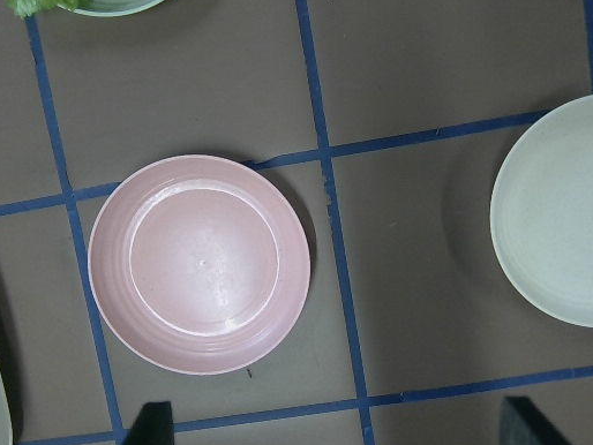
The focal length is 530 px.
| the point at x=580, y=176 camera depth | 47.4 cm |
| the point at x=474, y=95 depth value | 47.7 cm |
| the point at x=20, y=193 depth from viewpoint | 50.8 cm |
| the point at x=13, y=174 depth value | 50.6 cm |
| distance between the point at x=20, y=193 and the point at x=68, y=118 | 8.7 cm |
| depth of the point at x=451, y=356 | 50.8 cm |
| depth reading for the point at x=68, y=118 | 49.7 cm |
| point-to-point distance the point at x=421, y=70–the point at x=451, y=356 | 26.6 cm |
